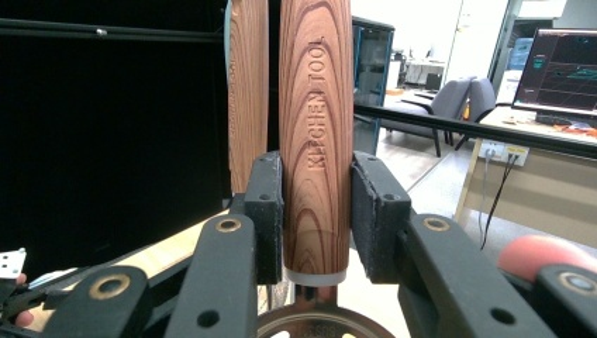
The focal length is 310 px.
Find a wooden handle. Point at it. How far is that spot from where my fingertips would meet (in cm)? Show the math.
Where the fingertips would meet: pixel (321, 186), depth ~ 11.2 cm
Wooden handle: pixel (316, 30), depth ~ 9.1 cm
Forward = object depth - fingertip depth = 9.1 - 11.2 = -2.1 cm
Right of the fingertips ~ -0.3 cm
Down from the fingertips ~ -4.8 cm
Distance = sqrt(forward**2 + right**2 + down**2) = sqrt((-2.1)**2 + (-0.3)**2 + (-4.8)**2) = 5.2 cm
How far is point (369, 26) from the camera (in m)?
1.516
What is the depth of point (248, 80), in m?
0.147
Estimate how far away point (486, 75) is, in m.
3.682
